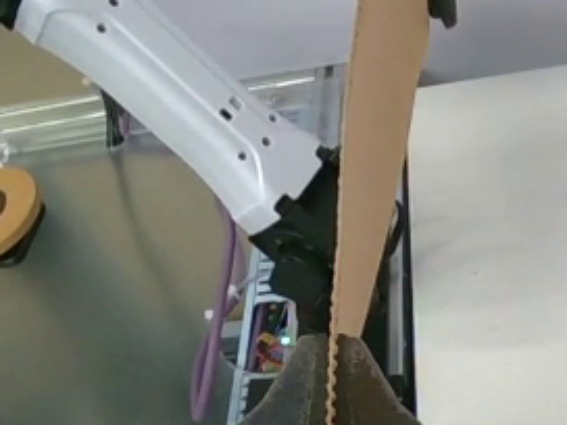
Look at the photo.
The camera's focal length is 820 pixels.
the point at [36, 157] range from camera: 88.0 cm
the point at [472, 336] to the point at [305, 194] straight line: 17.4 cm
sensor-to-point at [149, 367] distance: 64.6 cm
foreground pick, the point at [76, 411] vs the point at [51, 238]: The point at [76, 411]
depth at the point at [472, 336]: 58.4 cm
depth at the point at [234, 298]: 67.1 cm
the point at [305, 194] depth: 51.5 cm
